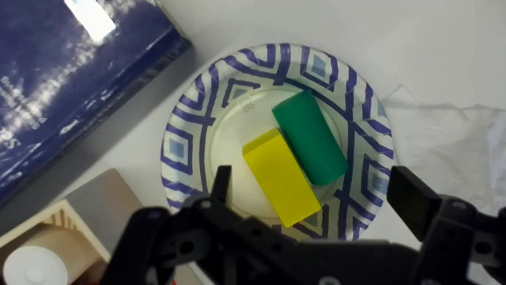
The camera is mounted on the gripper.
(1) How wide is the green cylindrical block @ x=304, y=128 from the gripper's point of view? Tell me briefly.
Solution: In reality, the green cylindrical block @ x=304, y=128 is 3.0 centimetres wide.
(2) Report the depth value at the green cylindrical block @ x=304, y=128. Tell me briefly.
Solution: In camera coordinates, the green cylindrical block @ x=304, y=128 has a depth of 19.6 centimetres.
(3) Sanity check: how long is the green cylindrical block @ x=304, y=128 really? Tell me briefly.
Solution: The longest measurement of the green cylindrical block @ x=304, y=128 is around 6.4 centimetres.
